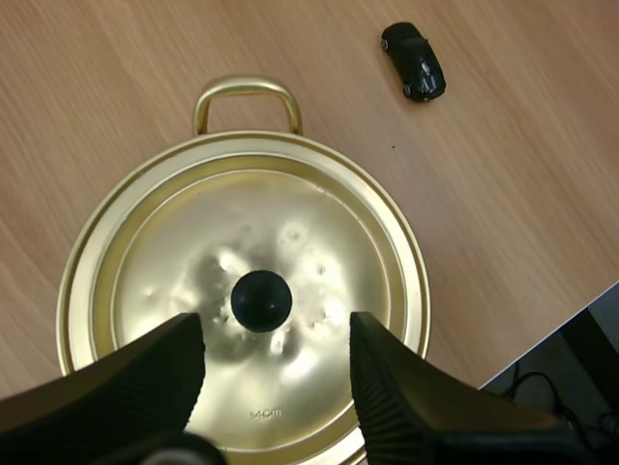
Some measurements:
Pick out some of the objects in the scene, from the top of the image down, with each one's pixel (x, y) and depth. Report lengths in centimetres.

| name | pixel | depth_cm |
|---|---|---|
| black toy car | [420, 71] | 27.8 |
| gold metal pot | [177, 233] | 17.6 |

